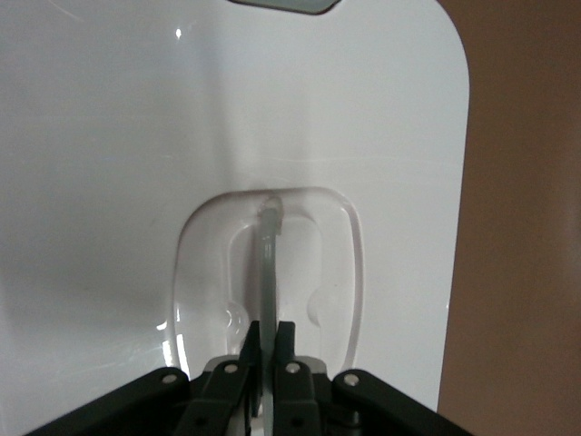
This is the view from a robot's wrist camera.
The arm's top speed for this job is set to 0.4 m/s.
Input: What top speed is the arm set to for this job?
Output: 0.4 m/s
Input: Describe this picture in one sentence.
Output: A black two-finger gripper has a thin, pale translucent strip between its fingers, over a recessed area in a glossy white surface with a plain brown surface to the right.
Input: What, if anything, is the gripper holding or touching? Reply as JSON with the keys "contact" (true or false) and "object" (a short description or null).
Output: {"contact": true, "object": "thin, pale translucent strip between the fingers"}
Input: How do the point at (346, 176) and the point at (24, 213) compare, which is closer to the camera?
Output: The point at (24, 213) is closer.
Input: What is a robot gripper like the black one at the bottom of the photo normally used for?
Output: It is used to grasp, hold and move objects.
